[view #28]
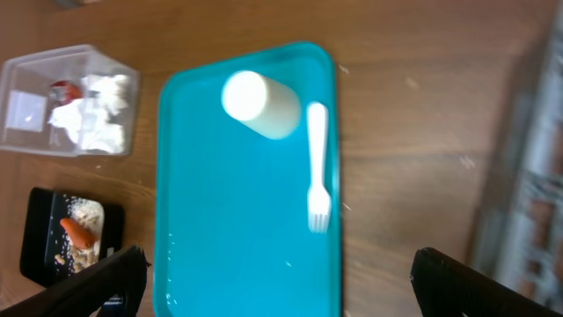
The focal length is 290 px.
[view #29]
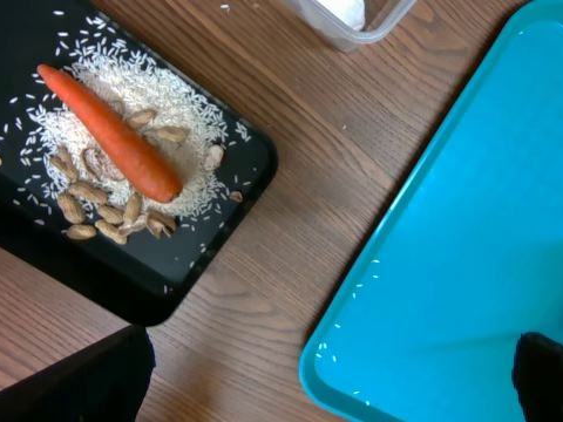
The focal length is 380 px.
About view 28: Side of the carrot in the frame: left.
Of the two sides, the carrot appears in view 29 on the left.
